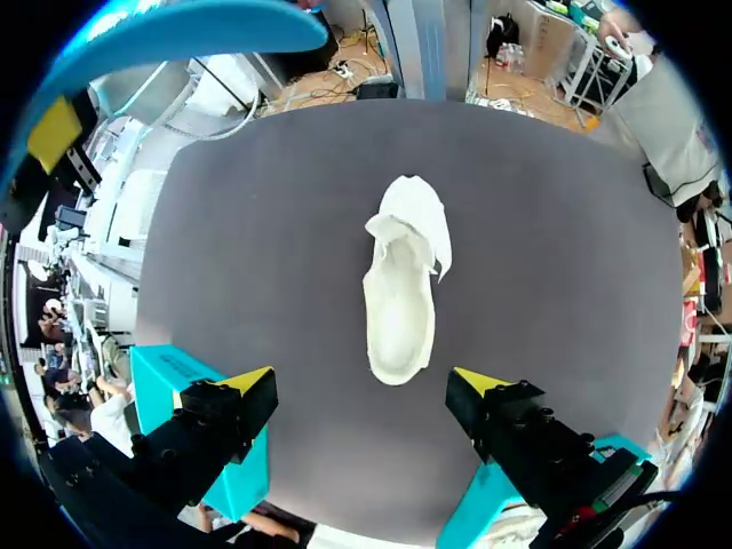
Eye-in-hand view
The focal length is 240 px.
Please report the distance between the lens and point (x=378, y=248). 273mm
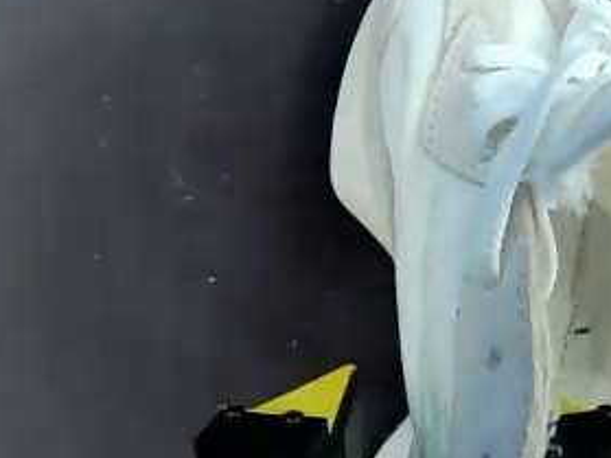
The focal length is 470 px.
Please report the distance between the lens and point (x=228, y=77). 177mm
